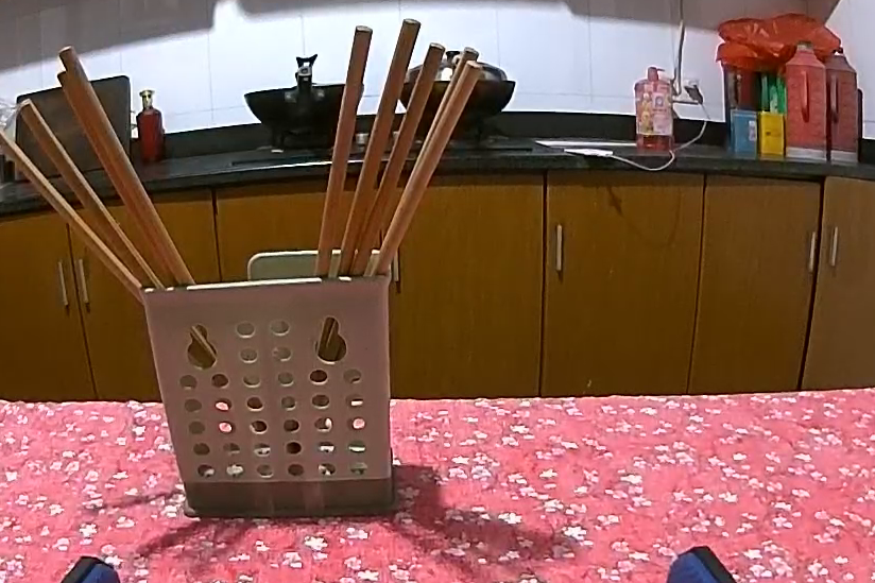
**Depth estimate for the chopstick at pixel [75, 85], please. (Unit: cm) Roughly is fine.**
Looks like 25 cm.

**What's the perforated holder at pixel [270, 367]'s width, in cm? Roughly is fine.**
Maybe 13 cm.

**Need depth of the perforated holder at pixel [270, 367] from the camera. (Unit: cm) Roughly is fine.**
Its depth is about 35 cm.

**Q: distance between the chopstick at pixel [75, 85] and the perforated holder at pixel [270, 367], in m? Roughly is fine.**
Somewhere around 0.18 m.

